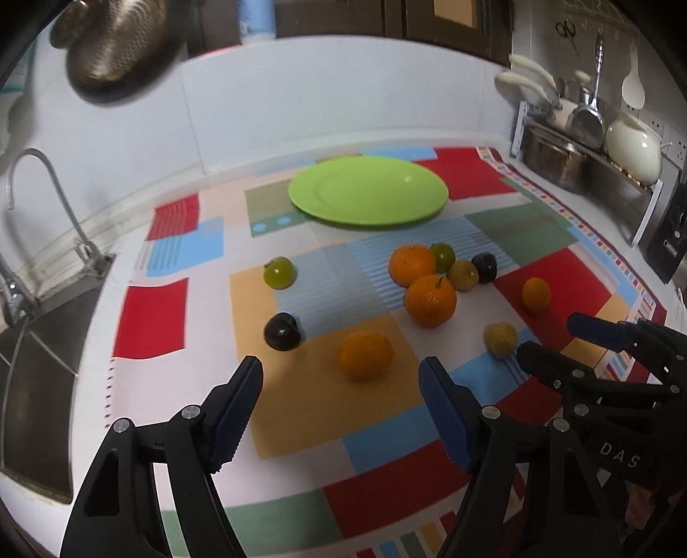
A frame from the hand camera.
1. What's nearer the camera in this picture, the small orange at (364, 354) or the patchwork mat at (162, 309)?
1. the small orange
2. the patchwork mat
1
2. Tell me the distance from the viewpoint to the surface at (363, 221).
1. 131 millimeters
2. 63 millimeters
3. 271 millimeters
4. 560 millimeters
3
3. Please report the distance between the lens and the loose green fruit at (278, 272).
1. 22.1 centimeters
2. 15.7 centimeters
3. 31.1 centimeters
1
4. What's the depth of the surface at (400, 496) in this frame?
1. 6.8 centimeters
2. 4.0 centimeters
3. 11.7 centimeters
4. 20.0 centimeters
3
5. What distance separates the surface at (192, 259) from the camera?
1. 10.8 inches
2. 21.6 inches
1
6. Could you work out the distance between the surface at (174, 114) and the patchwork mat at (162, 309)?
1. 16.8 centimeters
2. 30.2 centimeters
2
